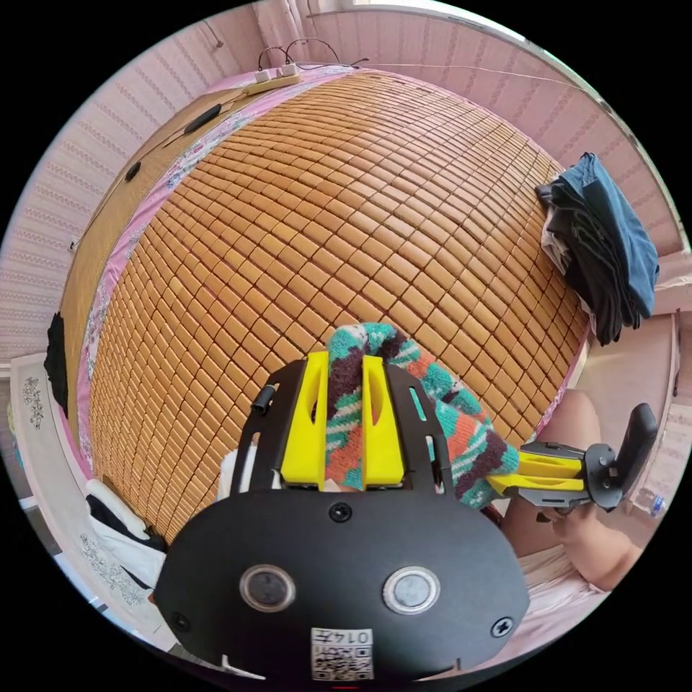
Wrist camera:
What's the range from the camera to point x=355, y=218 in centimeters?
22.9 centimeters
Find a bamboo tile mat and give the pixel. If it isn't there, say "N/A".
x=324, y=202
